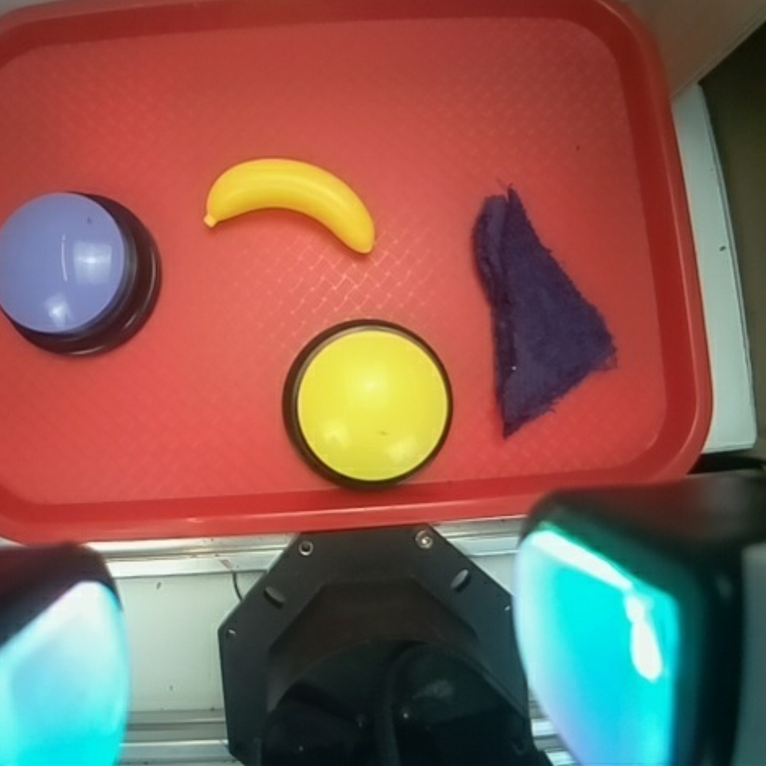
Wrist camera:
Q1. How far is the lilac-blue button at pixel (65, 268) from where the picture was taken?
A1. 25.4 cm.

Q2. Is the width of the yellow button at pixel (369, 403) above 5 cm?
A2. Yes.

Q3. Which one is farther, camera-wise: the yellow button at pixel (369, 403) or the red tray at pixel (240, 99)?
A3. The red tray.

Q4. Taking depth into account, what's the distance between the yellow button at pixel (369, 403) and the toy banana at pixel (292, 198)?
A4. 11.2 cm.

